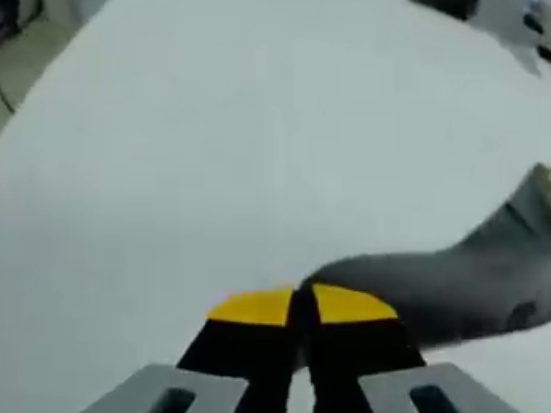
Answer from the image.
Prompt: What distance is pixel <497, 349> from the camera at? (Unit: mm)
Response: 210 mm from the camera.

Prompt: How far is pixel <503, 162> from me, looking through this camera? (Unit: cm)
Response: Estimated at 37.8 cm.

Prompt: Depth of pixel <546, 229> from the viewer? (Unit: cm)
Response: It's 30.0 cm away.

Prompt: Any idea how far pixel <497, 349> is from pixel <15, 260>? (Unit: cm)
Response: Just about 34.9 cm.

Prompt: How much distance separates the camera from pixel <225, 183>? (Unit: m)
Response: Approximately 0.261 m.

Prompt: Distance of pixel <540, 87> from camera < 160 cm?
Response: yes

